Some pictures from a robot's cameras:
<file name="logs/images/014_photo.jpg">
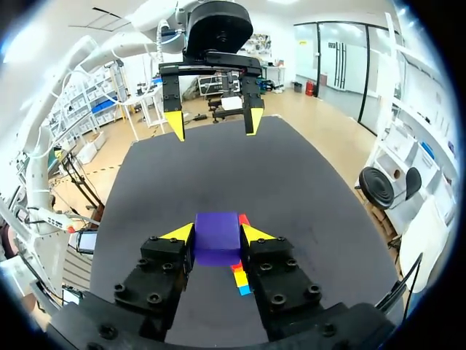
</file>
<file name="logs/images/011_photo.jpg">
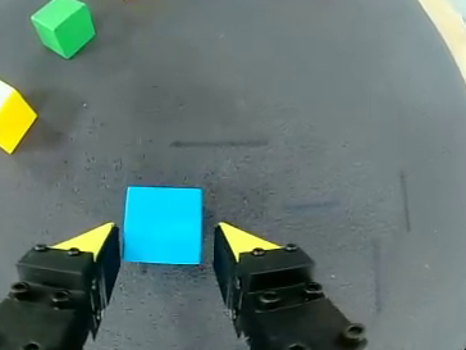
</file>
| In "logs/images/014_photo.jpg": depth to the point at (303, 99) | 11ft |
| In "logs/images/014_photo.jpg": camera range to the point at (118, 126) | 10ft |
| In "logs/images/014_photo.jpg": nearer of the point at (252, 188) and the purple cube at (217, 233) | the purple cube at (217, 233) |
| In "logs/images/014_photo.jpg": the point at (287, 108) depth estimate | 9ft |
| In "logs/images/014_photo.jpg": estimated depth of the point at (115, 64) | 8ft |
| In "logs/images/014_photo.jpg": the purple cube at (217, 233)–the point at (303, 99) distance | 14ft |
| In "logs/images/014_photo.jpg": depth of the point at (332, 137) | 6ft |
